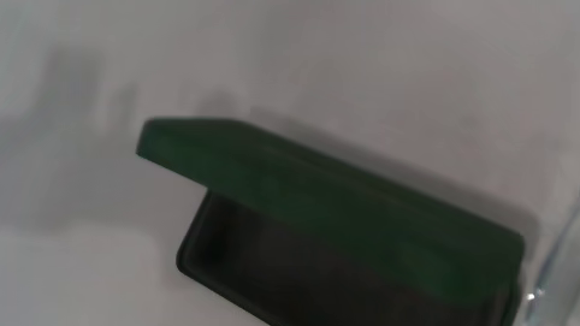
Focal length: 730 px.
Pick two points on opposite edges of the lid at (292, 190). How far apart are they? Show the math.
True size ≈ 15.7 cm
Edge pixels: (142, 130), (516, 280)
Apparent size = √((516 − 142)² + (280 − 130)²) = 403 px
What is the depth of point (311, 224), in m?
0.252
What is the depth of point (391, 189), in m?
0.301
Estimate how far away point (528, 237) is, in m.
0.294
